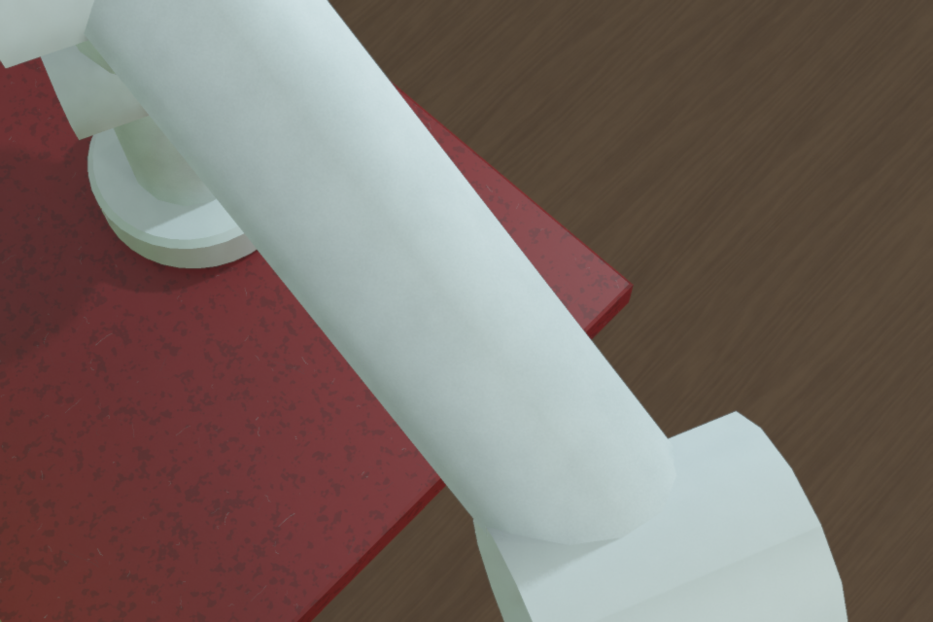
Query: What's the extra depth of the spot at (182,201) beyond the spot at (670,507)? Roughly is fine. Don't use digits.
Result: Three hundred forty-three millimetres.
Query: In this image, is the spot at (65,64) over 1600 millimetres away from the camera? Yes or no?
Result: No.
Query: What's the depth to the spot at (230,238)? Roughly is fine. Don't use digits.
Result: Eight hundred thirty millimetres.
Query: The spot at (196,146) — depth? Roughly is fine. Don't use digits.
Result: Four hundred seventy-two millimetres.
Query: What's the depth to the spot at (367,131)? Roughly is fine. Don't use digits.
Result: Four hundred sixty-seven millimetres.
